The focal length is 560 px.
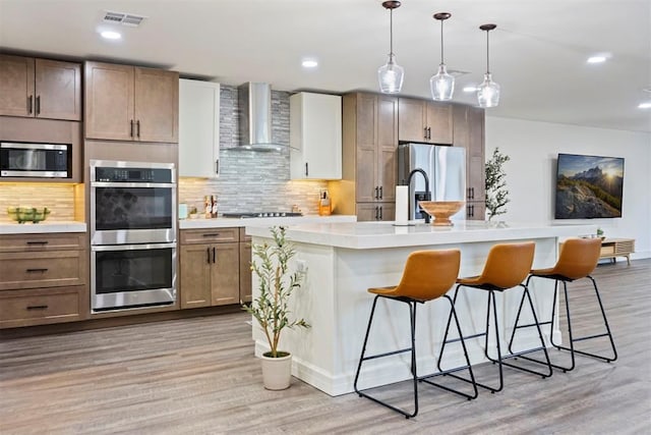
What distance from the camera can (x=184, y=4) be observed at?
12.6ft

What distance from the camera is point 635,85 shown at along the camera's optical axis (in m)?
6.60

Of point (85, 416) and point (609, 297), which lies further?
point (609, 297)

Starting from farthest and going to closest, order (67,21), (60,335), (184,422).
(60,335) > (67,21) > (184,422)

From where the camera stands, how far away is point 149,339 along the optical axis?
474cm

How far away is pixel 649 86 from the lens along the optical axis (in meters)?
6.67

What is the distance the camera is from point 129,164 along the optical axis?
5.27 metres

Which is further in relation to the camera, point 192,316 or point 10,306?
point 192,316

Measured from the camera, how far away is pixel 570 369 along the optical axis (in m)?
3.78

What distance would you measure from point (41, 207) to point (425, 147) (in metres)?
4.35

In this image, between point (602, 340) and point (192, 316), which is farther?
point (192, 316)

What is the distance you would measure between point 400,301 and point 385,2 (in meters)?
2.01

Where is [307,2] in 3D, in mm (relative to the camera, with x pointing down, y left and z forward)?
(-1455, 121, 3781)

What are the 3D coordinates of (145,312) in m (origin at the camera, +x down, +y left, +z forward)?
(0.91, 1.73, 5.36)

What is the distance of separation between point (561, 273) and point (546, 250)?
508 mm

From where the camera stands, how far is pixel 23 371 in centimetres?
384

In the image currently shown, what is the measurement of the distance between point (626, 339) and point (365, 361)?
2.52 meters

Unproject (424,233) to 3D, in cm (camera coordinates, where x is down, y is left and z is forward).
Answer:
(10, -59, 331)

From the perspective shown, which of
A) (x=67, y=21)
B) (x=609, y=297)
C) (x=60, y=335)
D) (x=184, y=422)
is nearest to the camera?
(x=184, y=422)

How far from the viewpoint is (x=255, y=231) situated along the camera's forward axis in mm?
3986

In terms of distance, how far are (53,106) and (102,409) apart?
10.2 ft

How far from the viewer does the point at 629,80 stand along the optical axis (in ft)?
20.9

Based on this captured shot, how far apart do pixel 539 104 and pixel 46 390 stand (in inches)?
273
